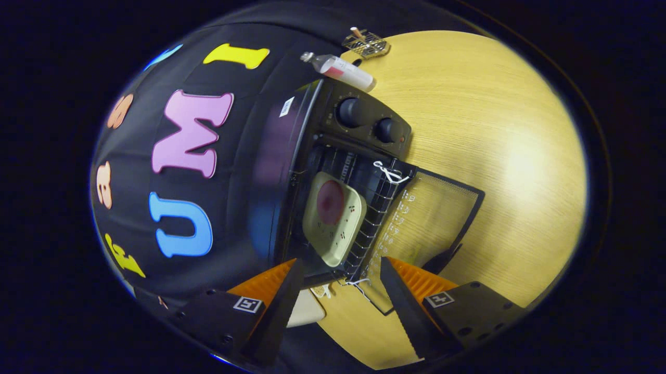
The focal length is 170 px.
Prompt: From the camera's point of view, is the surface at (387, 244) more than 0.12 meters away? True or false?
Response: true

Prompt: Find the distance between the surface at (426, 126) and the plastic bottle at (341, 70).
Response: 22.5 centimeters

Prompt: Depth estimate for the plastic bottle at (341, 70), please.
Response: 27.0 centimeters

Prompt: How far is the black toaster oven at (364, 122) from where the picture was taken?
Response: 17.0 centimeters

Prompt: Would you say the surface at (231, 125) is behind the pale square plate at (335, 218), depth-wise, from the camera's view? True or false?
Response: true

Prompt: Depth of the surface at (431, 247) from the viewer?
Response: 22.4 centimeters

